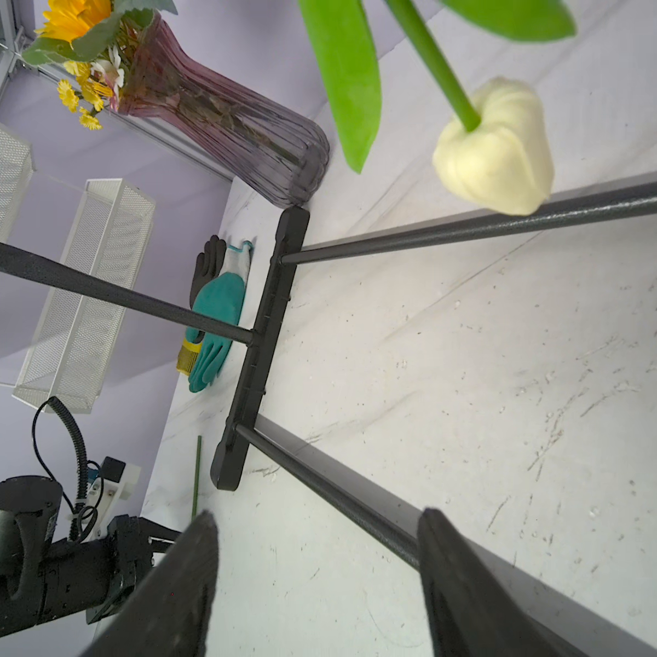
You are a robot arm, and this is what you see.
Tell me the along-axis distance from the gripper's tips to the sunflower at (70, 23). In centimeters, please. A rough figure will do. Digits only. 29
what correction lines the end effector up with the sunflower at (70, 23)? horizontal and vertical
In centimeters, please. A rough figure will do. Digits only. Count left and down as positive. (+19, -15)
